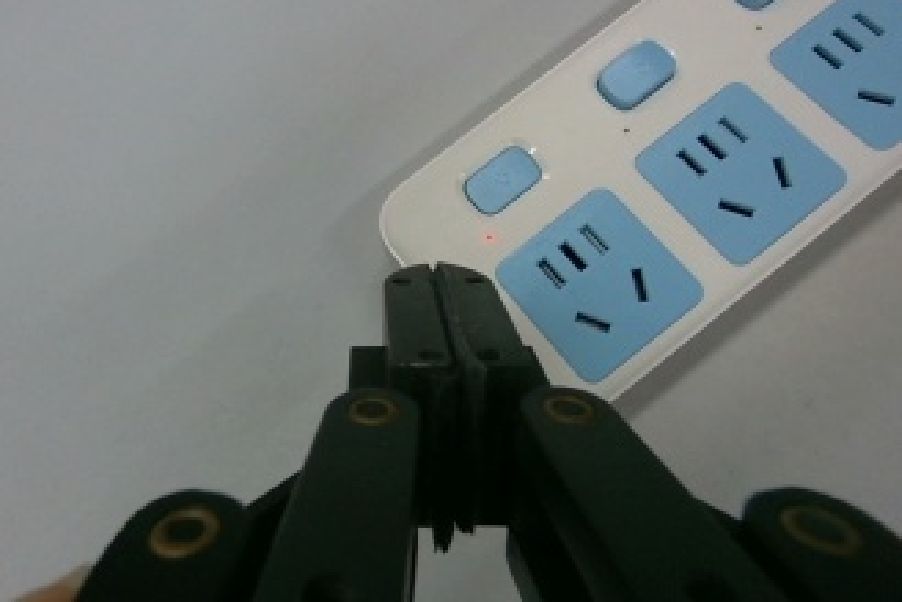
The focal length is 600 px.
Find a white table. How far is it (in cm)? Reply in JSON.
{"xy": [78, 149], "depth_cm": 19.9}
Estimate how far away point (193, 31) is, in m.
0.204
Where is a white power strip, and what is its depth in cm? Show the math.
Pixel: (449, 224)
Edge pixels: (613, 21), (797, 251)
Apparent size = √((797 − 613)² + (251 − 21)²) = 295 px
Actual size ≈ 7.1 cm
Depth = focal length × actual size / apparent size = 600 × 7.1 / 295 = 14.4 cm
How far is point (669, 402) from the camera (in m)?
0.154
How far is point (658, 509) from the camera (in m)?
0.055
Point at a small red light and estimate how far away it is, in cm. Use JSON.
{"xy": [488, 237], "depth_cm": 14.2}
